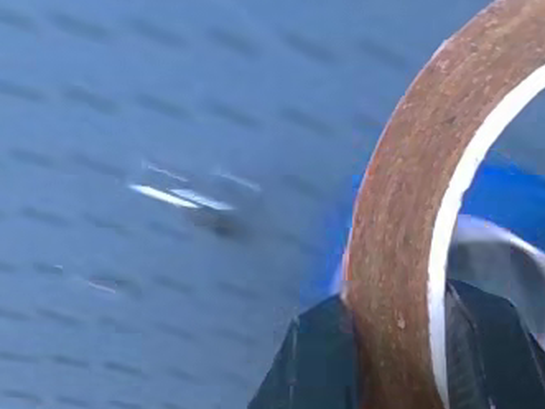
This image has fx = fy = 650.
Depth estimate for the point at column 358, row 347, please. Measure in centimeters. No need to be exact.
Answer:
9 centimeters
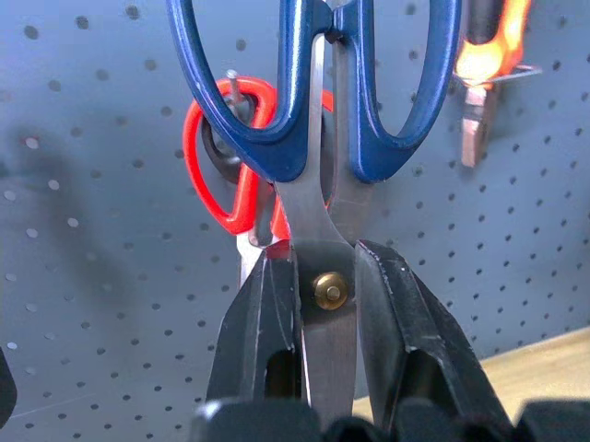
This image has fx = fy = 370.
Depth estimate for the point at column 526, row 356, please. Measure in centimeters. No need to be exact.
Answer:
33 centimeters
